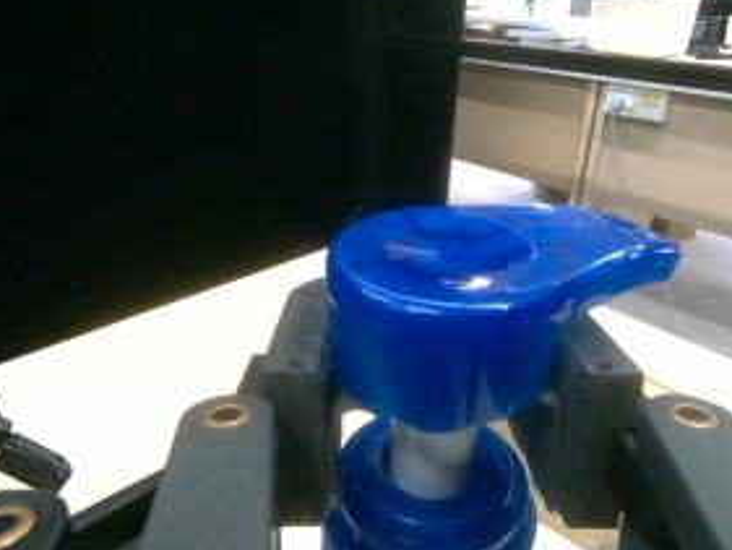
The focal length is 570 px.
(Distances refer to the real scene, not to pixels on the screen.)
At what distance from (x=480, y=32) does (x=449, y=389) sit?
194.8 cm

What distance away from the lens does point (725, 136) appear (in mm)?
1363

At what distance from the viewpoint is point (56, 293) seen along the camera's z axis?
4.116ft

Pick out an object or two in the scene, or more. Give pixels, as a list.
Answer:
- blue pump (480, 308)

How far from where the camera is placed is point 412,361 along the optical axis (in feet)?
0.25

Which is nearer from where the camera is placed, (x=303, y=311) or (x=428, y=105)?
(x=303, y=311)

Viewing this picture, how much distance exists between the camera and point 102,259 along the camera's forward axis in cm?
129.3

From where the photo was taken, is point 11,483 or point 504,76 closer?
point 11,483

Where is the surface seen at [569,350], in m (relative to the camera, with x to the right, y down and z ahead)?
(0.029, 0.011, 0.081)

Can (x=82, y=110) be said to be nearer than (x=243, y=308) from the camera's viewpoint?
No

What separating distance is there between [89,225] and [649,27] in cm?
146.8

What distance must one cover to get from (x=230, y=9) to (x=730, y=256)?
188.8 centimetres

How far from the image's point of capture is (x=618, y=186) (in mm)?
1613

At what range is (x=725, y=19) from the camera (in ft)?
5.37

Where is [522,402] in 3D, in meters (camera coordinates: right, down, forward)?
(0.023, 0.019, 0.082)

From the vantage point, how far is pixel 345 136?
1.59m

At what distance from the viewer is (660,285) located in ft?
6.10

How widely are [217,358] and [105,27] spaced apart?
919mm
